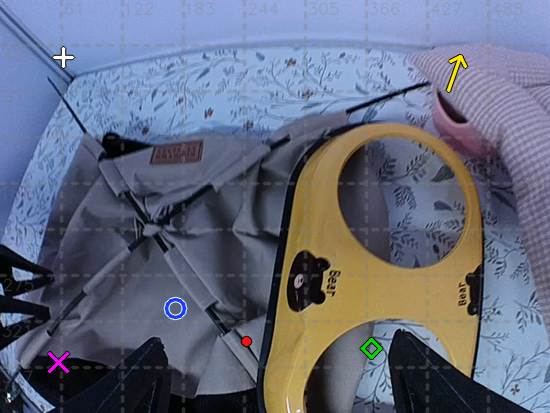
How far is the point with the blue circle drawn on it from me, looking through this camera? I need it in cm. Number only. 31.5
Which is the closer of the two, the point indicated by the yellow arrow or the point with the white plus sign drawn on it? point indicated by the yellow arrow
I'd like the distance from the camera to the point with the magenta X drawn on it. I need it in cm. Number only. 25.9
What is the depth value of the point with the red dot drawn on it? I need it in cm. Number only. 24.9
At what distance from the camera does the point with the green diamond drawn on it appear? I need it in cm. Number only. 25.5
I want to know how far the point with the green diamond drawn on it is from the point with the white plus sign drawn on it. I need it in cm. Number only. 89.9
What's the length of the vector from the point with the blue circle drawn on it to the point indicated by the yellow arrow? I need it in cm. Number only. 42.5
